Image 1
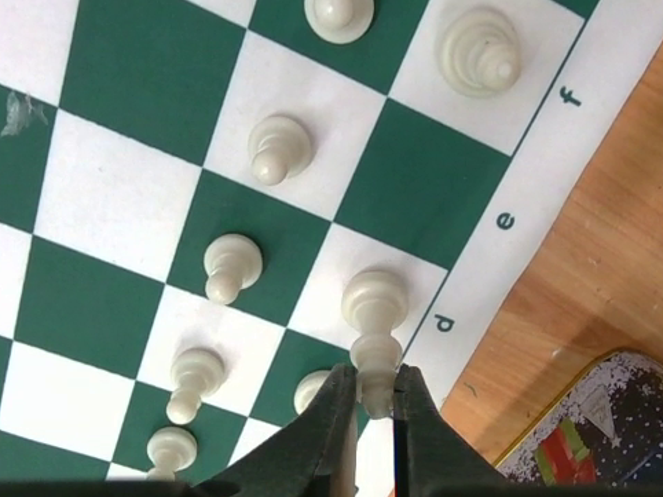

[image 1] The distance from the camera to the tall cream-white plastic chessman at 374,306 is 0.17 m.
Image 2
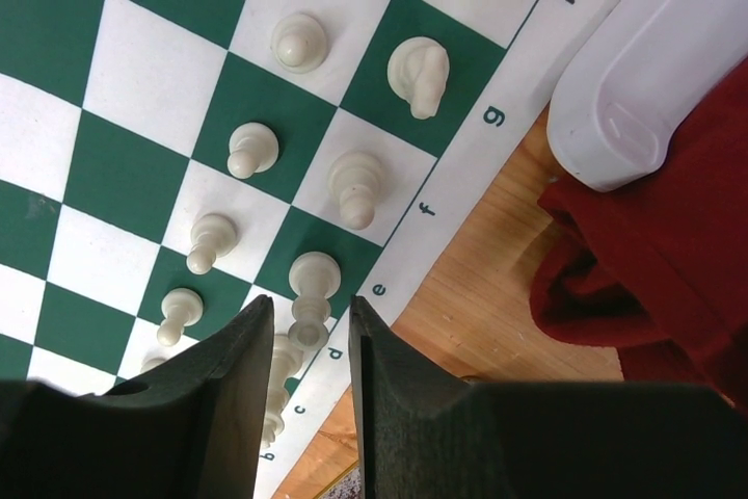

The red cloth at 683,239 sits 0.10 m from the gripper's fingertips.
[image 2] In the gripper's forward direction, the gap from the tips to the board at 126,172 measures 0.04 m.
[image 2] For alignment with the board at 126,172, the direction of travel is left.
